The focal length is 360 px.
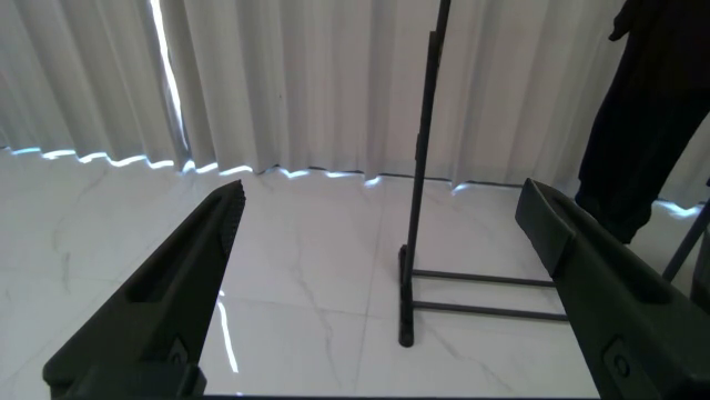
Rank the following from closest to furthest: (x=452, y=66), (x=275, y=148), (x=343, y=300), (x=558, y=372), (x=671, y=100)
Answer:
(x=671, y=100) < (x=558, y=372) < (x=343, y=300) < (x=452, y=66) < (x=275, y=148)

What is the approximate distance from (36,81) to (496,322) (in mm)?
2168

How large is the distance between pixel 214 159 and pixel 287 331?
110.8cm

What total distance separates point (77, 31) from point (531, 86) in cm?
189.8

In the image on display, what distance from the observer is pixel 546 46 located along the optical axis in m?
1.373

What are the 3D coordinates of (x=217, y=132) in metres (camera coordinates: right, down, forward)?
(-0.636, -0.322, 1.685)

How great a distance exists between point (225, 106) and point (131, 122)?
49.9 cm

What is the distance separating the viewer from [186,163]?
5.902ft

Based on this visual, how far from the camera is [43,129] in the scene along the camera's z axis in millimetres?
1789

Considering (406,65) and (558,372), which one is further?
(406,65)

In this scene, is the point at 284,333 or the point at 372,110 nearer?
the point at 284,333

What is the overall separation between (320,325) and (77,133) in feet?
5.378

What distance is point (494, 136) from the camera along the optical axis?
1.608 m

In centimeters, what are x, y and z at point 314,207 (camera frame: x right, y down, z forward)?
(-16.6, 2.4, 153.2)

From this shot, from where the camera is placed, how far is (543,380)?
2.931 ft

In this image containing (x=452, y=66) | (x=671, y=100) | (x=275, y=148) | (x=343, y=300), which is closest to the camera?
(x=671, y=100)

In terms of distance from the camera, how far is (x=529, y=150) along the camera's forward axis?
160.9 cm

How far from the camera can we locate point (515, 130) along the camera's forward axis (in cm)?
155.9

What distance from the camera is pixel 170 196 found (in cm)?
156.8

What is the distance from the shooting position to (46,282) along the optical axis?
44.72 inches

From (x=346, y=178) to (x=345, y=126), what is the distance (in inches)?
9.63

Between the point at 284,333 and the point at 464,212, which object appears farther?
the point at 464,212

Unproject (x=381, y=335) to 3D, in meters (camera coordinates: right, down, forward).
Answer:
(0.076, 0.371, 1.004)
